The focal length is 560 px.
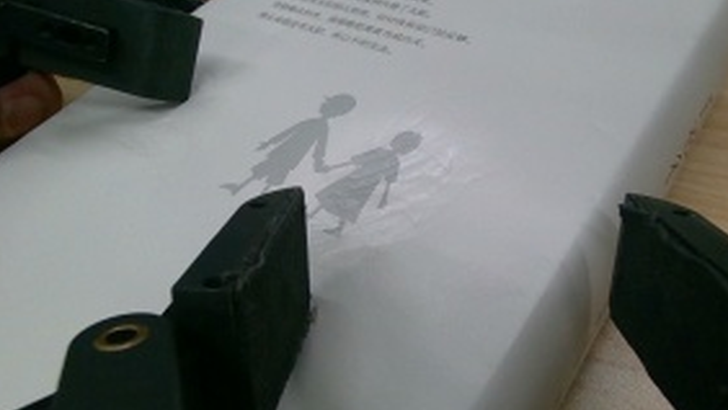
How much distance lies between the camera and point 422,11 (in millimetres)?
172

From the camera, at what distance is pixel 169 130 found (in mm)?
155

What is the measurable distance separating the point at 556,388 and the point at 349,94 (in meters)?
0.090

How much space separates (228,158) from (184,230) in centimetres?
2.4

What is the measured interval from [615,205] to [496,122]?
3.5 centimetres

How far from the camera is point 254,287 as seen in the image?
2.81 inches

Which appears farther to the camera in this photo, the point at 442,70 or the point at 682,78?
the point at 442,70

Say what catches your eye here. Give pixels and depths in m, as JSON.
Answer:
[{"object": "cover", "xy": [476, 60], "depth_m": 0.149}]

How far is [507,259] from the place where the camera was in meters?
0.096

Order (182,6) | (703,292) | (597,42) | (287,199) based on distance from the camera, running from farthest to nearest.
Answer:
(182,6) → (597,42) → (287,199) → (703,292)

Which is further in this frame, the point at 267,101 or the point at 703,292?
the point at 267,101

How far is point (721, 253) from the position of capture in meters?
0.069

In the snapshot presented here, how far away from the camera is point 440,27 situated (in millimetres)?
165

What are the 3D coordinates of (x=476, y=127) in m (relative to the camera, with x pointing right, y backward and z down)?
(0.026, -0.125, -0.017)

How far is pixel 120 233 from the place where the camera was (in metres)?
0.127

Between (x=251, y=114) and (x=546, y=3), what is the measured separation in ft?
0.300

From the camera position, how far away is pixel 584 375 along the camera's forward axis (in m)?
0.127

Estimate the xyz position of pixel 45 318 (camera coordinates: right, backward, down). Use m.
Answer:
(-0.060, -0.111, 0.021)
